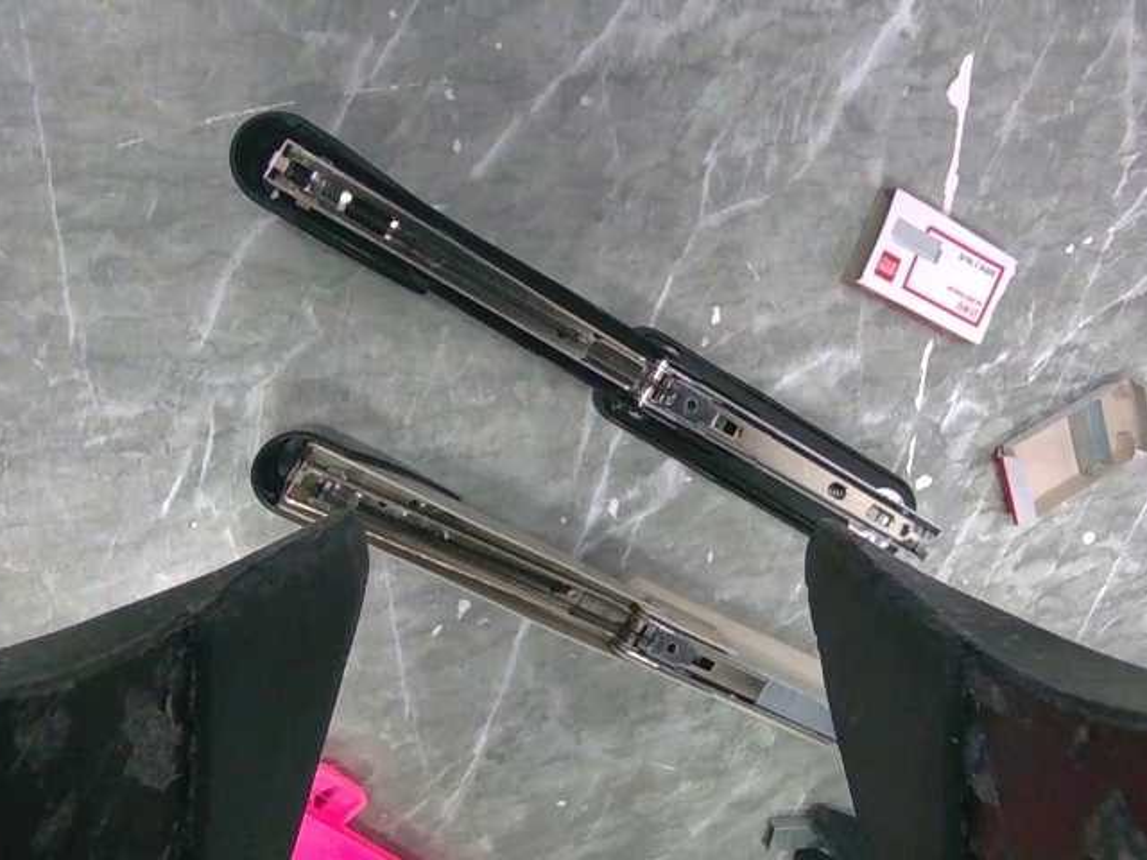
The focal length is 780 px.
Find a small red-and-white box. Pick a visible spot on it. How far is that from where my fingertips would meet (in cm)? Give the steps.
Where the fingertips would meet: pixel (582, 525), depth ≈ 14.9 cm
Small red-and-white box: pixel (936, 269), depth ≈ 30.7 cm
Ahead = object depth - fingertip depth = 30.7 - 14.9 = 15.8 cm
Right of the fingertips ≈ 13.4 cm
Down from the fingertips ≈ -8.3 cm
Distance = √(ahead² + right² + down²) = √(15.8² + 13.4² + (-8.3)²) = 22.3 cm
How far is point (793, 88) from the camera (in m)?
0.283
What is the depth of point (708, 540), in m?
0.316
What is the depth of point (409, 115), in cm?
24.5
